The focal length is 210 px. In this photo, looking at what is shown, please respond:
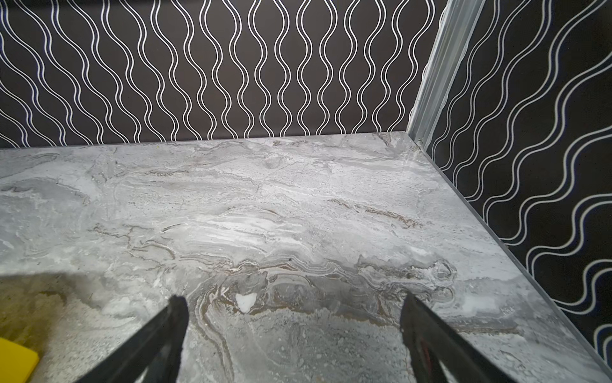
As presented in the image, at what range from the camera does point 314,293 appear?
8.67 inches

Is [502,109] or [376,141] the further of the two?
[376,141]

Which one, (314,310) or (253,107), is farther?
(253,107)

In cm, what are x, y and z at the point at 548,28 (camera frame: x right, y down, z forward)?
(29.0, -17.0, 24.7)

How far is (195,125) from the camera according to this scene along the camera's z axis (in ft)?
1.53

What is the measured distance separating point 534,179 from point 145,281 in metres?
0.48

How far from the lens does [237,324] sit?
0.20 m

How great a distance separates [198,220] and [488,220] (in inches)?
17.43

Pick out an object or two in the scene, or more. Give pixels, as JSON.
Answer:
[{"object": "bin", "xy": [14, 361]}]

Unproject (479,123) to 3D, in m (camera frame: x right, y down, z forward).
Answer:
(0.295, -0.096, 0.346)

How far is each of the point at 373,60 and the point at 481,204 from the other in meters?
0.30

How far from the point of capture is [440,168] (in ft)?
1.47

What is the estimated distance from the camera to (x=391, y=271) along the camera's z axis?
23.4 centimetres

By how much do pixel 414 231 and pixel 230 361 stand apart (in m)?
0.24

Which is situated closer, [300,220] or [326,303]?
[326,303]

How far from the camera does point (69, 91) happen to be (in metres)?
0.42

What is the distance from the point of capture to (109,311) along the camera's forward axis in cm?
21.3

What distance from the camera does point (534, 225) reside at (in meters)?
0.27
